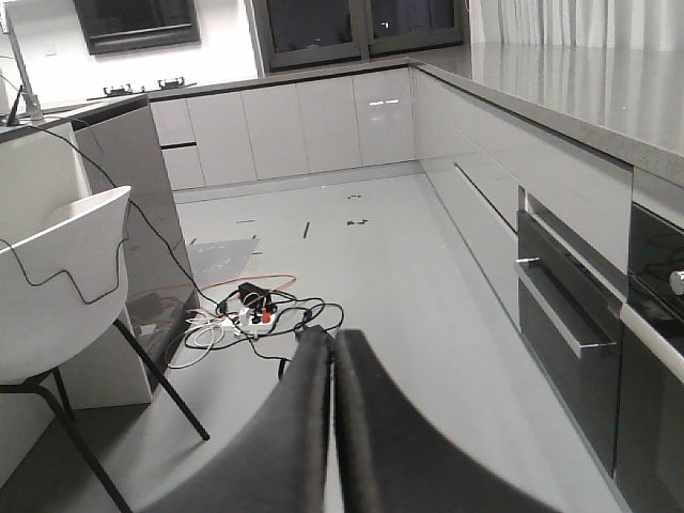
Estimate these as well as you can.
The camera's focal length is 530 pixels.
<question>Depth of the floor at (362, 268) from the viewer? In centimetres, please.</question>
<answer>Depth: 244.8cm.</answer>
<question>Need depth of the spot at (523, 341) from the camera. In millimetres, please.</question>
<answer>The spot at (523, 341) sits about 1746mm away.</answer>
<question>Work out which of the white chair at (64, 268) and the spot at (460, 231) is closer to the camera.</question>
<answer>The white chair at (64, 268) is in front.</answer>
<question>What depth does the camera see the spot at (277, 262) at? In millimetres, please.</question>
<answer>It's about 2658mm away.</answer>
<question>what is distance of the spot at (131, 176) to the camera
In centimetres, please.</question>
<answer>Approximately 179.2cm.</answer>
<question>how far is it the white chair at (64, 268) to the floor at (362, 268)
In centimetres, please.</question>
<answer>Approximately 155.2cm.</answer>
